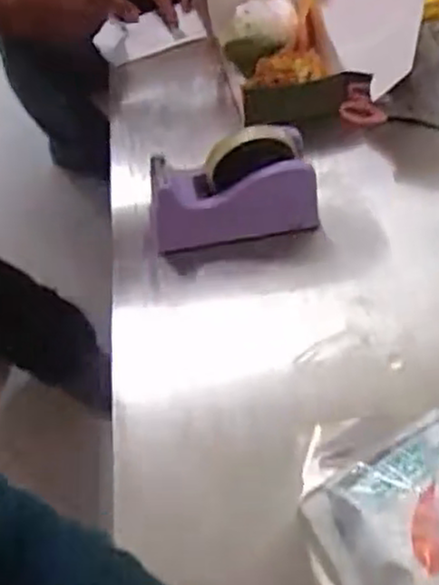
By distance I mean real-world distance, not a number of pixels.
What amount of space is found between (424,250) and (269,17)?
33.7cm

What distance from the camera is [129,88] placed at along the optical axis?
31.58 inches

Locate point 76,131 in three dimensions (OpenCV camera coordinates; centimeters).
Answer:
(-34.2, -38.7, 164.3)

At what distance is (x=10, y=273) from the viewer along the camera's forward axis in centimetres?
125.6

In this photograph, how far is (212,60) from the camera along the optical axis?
2.658 ft

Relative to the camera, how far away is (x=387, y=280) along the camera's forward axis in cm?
67.8

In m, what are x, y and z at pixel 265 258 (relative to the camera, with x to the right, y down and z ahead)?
(0.045, -0.034, 0.688)

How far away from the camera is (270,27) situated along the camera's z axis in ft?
2.60

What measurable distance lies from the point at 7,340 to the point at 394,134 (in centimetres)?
85.1

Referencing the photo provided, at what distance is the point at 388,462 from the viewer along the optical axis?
0.41 metres

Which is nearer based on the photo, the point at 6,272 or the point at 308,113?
the point at 308,113

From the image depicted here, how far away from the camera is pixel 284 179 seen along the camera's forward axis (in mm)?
617

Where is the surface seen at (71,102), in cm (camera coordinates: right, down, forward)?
(-34.2, -43.7, 157.5)

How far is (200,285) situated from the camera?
27.50 inches

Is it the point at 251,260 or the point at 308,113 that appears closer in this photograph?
the point at 251,260

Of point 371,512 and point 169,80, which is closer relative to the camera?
point 371,512

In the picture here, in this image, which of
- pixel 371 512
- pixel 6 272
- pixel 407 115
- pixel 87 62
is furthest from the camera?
pixel 87 62

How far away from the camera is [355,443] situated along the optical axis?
0.45 meters

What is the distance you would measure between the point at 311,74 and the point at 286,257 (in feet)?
0.68

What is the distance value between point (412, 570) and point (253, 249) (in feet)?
1.19

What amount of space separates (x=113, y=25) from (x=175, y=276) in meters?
0.38

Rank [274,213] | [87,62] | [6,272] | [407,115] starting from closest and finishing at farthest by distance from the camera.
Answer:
1. [274,213]
2. [407,115]
3. [6,272]
4. [87,62]

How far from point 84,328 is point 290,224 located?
2.461ft
